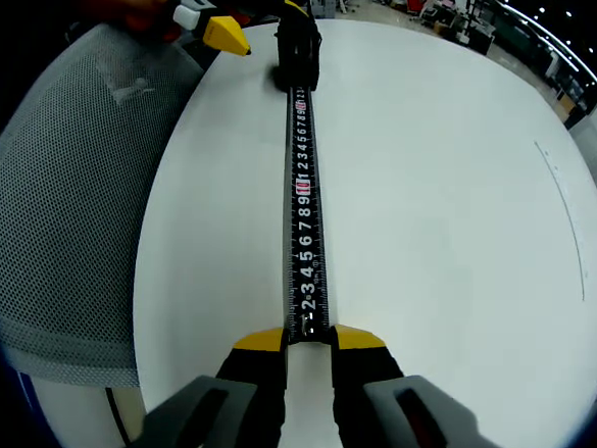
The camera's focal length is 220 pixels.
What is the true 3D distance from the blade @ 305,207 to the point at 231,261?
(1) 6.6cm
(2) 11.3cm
1

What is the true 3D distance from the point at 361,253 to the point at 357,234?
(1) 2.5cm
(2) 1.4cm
2

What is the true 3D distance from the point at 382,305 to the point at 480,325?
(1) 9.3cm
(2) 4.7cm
1

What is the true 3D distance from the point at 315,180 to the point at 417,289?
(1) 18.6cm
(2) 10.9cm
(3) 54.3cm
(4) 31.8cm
2

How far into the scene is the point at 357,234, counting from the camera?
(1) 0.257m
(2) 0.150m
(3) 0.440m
2

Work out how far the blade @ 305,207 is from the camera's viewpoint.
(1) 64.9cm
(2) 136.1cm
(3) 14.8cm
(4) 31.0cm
3

